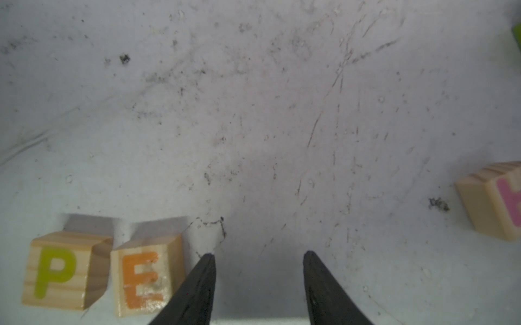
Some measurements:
sideways alignment to the pale-wood green-P cube at (56, 270) - Left by 98 mm.
measured depth of the pale-wood green-P cube at (56, 270) - 88 mm.
